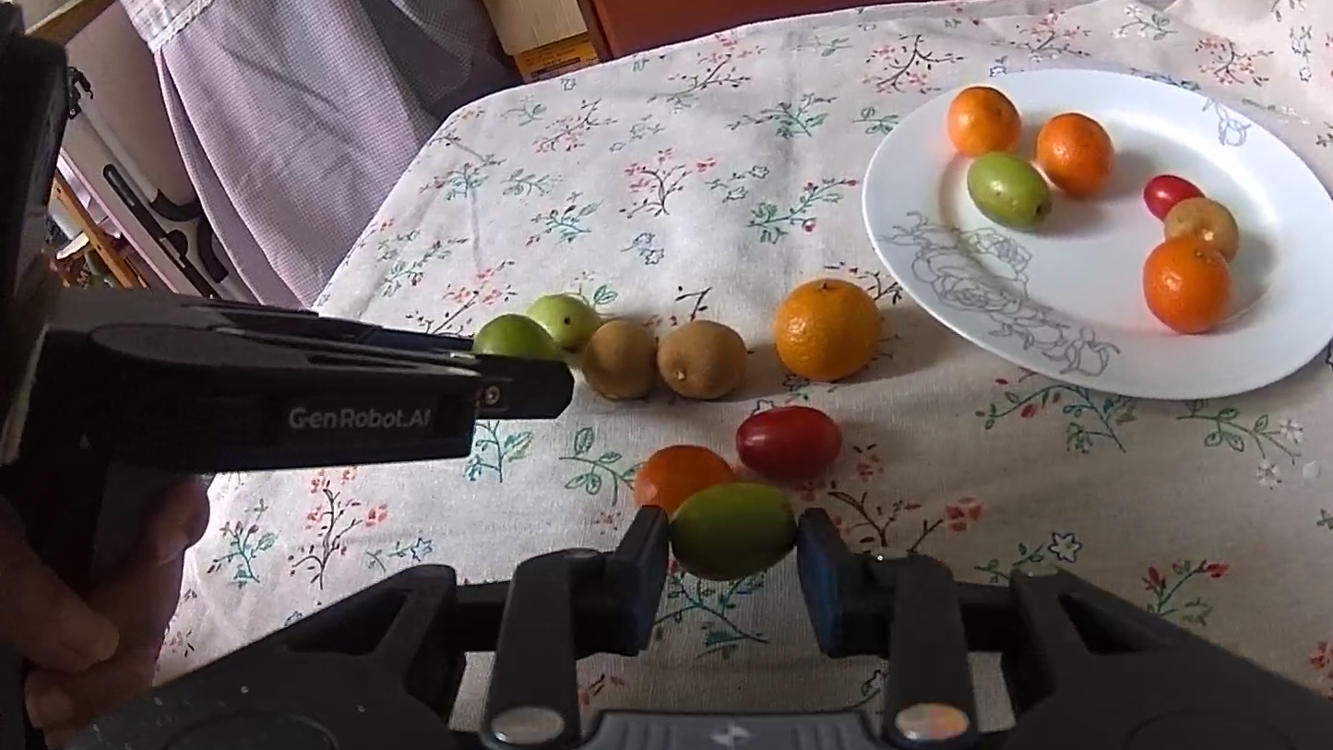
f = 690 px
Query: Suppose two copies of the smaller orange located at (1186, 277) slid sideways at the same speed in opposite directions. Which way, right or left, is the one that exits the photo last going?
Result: left
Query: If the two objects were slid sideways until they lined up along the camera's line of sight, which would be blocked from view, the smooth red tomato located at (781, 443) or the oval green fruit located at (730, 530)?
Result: the smooth red tomato
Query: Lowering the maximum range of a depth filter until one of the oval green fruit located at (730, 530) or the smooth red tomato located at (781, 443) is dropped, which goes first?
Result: the smooth red tomato
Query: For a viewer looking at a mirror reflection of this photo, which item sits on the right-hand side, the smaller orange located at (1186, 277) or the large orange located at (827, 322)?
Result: the large orange
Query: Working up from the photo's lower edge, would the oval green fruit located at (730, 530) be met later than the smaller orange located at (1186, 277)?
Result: no
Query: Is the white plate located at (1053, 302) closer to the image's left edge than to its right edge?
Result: no
